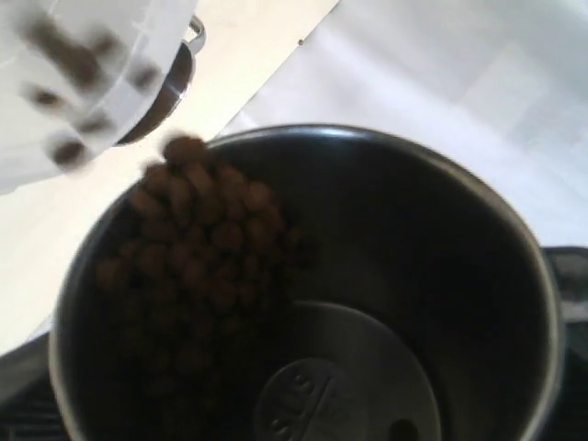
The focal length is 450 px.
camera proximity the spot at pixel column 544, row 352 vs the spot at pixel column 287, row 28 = spot at pixel column 544, row 352
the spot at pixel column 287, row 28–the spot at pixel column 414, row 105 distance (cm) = 19.6
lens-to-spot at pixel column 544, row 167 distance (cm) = 57.1
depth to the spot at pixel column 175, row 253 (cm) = 9.9
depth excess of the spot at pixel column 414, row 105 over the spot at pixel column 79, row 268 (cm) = 52.5
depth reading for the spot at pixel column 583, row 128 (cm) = 57.5
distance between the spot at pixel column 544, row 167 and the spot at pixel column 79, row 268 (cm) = 60.4
